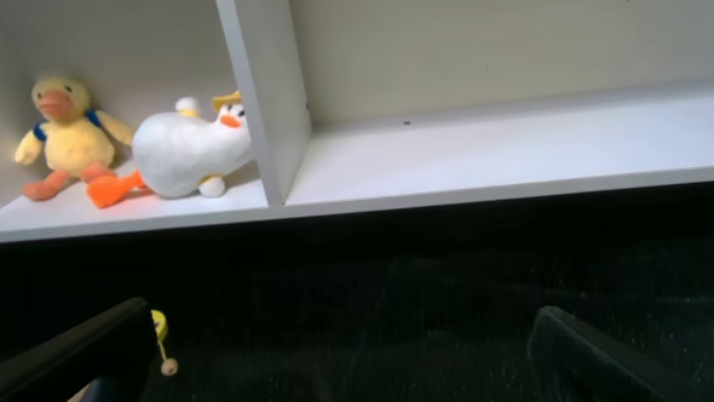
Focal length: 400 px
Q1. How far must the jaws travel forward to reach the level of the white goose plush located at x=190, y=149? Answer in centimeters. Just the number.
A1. 23.0

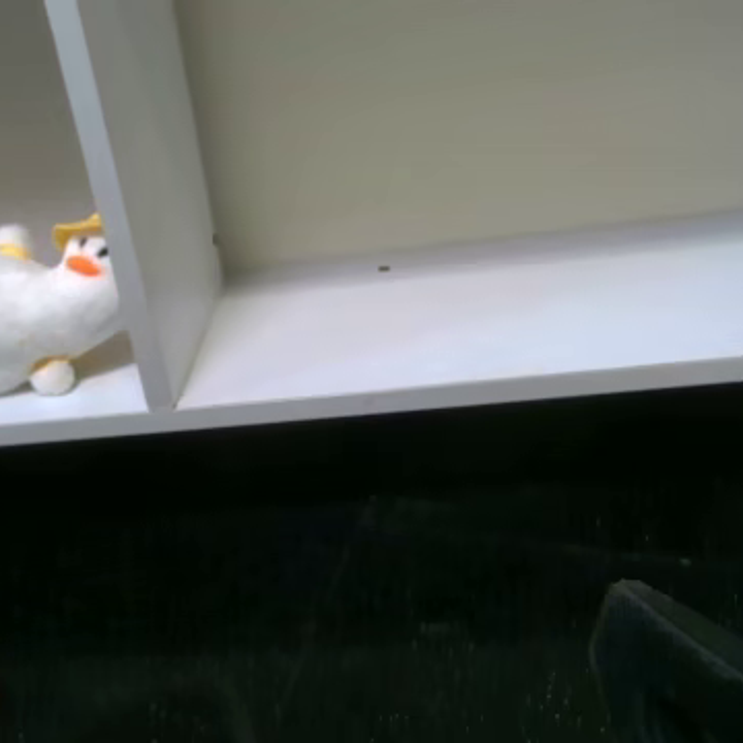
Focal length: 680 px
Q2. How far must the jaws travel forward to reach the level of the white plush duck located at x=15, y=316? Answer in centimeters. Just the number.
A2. 23.0

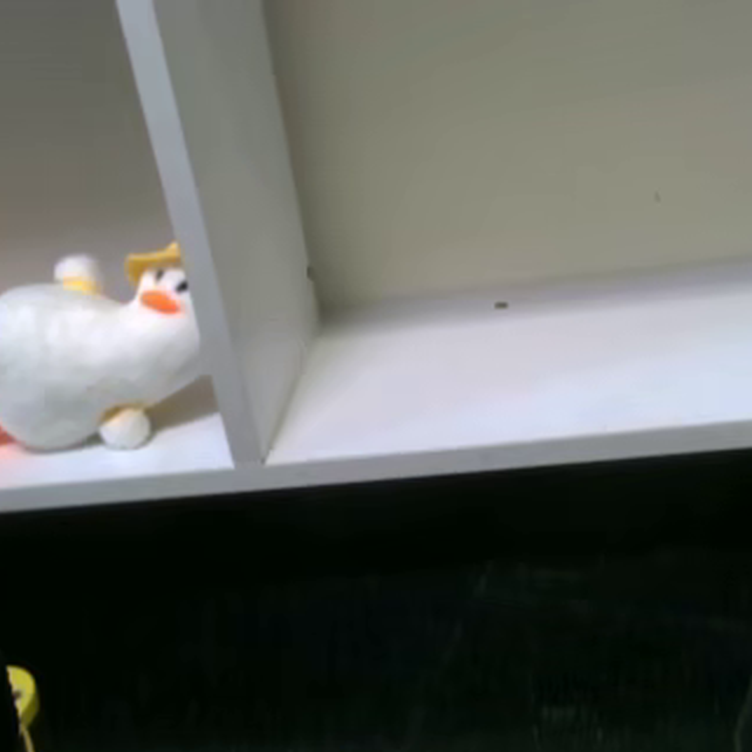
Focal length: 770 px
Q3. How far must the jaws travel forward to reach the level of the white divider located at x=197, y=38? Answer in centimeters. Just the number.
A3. 24.7

